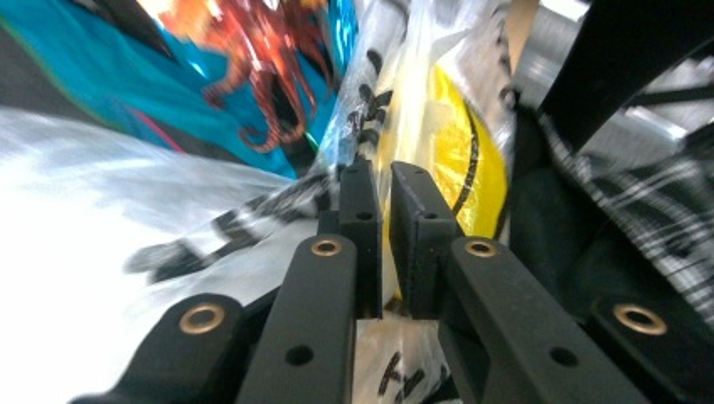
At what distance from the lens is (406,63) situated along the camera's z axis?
15.5cm

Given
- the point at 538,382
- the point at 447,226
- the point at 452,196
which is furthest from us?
the point at 452,196

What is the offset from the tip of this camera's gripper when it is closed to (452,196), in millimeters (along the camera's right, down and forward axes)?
(28, 3, 17)

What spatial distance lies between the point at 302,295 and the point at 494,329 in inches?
1.23

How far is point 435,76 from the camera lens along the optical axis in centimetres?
15.4

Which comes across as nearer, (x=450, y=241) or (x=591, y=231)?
(x=450, y=241)

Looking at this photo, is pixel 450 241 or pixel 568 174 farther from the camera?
pixel 568 174

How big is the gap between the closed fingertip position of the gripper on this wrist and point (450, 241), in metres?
0.034

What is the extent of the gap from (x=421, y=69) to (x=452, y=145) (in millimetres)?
40

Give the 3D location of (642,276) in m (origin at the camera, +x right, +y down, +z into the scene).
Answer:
(0.157, 0.041, 0.200)

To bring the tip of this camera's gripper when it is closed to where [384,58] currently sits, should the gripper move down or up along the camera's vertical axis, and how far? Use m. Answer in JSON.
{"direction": "up", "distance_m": 0.057}

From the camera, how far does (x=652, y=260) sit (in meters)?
0.194

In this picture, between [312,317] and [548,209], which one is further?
[548,209]

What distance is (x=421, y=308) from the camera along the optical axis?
0.279 ft

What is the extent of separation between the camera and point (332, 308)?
0.060 m

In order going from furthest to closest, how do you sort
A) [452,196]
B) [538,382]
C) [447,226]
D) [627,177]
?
[627,177] > [452,196] > [447,226] > [538,382]

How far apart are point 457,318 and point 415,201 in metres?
0.028

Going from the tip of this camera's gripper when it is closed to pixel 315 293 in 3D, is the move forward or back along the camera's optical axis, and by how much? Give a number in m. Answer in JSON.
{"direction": "back", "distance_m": 0.045}

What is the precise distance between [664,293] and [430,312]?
0.185 meters

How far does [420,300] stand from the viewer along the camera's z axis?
0.084 metres

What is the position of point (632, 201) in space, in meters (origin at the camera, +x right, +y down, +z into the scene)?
(0.160, -0.001, 0.210)

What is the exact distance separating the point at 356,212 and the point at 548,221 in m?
0.181

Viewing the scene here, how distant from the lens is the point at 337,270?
0.225ft

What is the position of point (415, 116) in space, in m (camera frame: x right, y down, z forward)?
(0.023, -0.033, 0.143)

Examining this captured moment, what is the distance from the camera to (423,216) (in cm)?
8.1

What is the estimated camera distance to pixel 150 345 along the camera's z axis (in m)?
0.054

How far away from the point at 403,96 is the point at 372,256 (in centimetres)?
8.5
